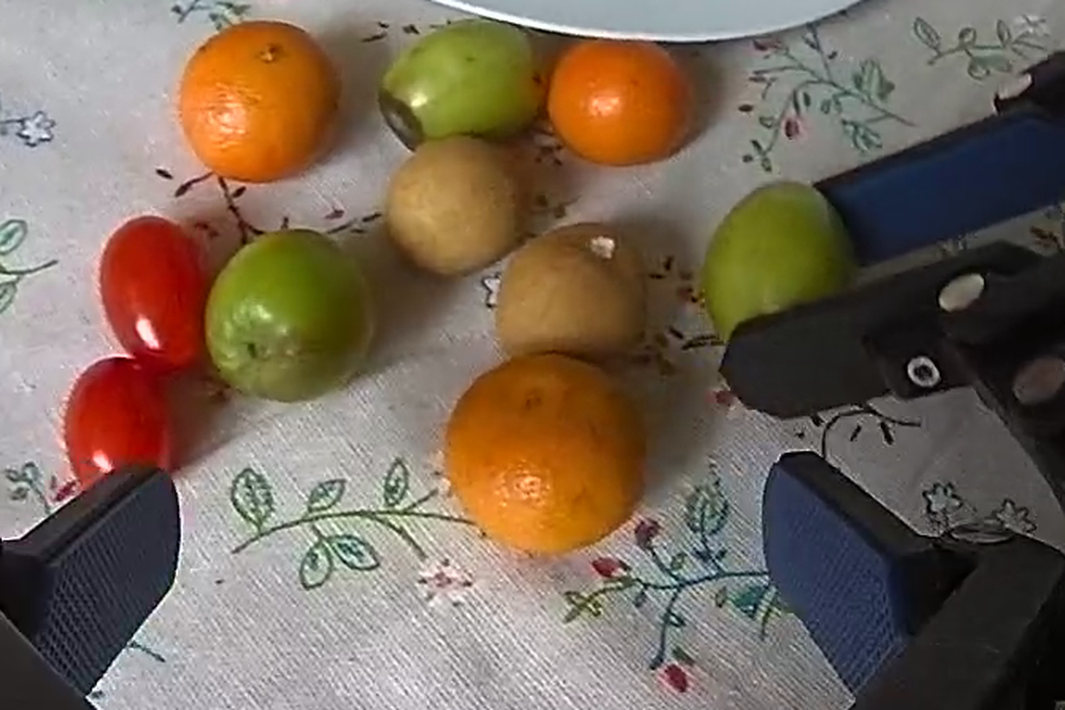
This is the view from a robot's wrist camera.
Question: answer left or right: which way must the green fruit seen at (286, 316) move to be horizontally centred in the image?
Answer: right

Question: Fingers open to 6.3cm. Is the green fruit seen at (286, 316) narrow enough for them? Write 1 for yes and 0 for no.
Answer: 1

